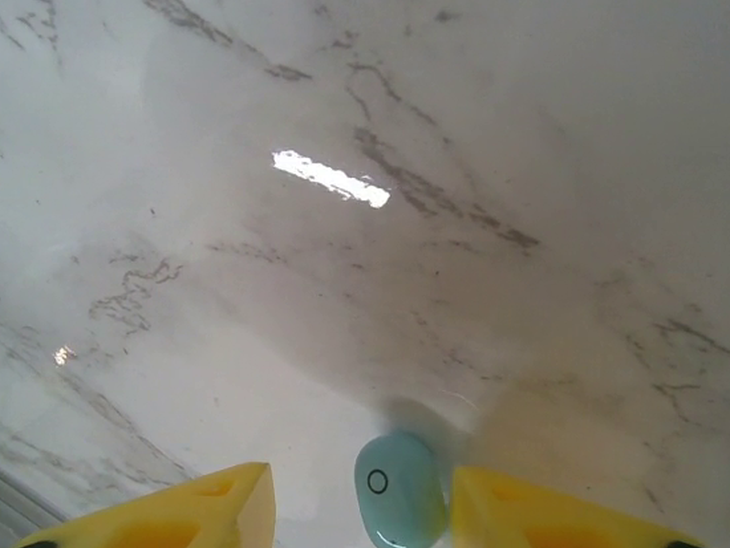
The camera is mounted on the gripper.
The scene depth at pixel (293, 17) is 7.0 cm.
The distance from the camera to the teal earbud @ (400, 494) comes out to 9.4 cm.
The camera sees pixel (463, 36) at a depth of 6.2 cm.
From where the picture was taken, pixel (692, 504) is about 7.9 cm away.
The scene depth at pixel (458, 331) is 8.3 cm.
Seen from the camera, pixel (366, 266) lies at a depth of 8.5 cm.
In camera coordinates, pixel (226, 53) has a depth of 7.7 cm.
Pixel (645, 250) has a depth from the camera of 6.4 cm.
